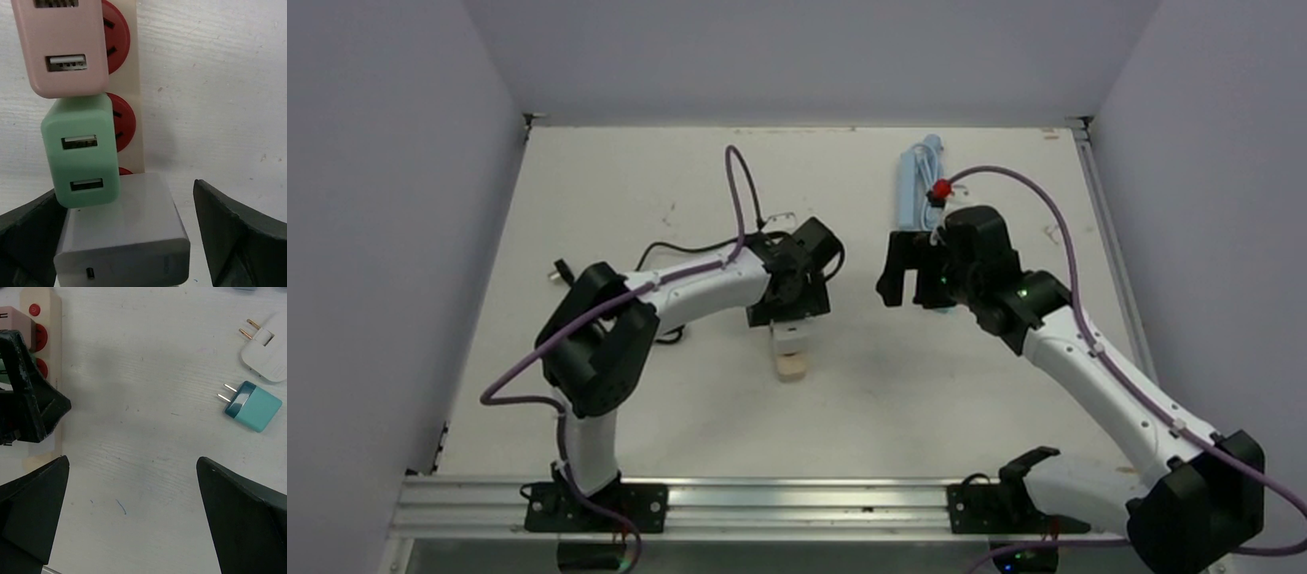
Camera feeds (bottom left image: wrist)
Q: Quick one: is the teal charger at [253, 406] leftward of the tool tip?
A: No
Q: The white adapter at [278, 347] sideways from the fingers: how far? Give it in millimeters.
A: From here, 152 millimeters right.
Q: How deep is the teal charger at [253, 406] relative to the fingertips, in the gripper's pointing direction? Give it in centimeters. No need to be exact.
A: About 10 centimeters along the axis.
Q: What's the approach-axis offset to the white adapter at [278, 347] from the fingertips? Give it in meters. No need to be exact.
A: Approximately 0.14 meters.
